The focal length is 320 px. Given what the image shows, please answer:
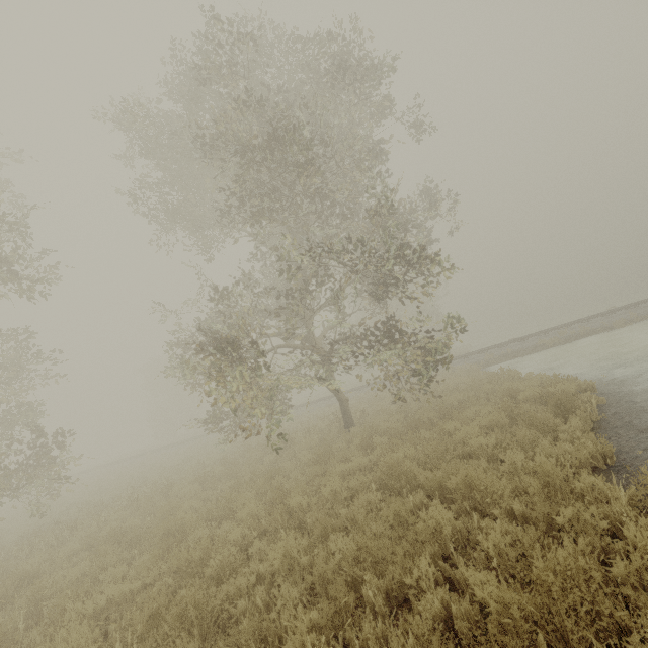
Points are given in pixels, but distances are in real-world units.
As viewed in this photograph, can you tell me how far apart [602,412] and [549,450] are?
10.9 ft

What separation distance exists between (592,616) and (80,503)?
19202 mm

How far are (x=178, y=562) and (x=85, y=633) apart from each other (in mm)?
1330

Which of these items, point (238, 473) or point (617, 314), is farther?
point (617, 314)

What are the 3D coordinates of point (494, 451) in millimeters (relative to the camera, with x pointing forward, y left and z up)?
(6547, -3447, -2568)

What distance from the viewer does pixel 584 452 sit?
15.4 feet

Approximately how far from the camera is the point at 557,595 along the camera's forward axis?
8.54ft

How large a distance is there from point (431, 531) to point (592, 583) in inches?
67.6

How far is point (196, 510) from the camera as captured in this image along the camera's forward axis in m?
9.37

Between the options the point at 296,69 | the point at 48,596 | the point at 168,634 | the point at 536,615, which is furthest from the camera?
the point at 296,69

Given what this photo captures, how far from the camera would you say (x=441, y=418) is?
34.0 ft

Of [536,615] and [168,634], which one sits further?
[168,634]

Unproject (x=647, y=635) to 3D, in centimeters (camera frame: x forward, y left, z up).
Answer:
(207, -207, -199)

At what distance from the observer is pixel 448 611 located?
3.35 meters

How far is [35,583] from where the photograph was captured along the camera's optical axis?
20.1 ft

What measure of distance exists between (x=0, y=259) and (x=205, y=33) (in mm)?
9530

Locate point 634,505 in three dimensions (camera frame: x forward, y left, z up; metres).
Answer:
(4.14, -3.97, -2.32)

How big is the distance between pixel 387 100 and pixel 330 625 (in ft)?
38.9

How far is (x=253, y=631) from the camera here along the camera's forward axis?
3.76 m

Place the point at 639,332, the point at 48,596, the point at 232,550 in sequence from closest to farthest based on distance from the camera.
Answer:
the point at 232,550 → the point at 48,596 → the point at 639,332

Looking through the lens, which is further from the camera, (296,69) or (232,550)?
(296,69)

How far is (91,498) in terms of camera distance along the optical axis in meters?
15.2
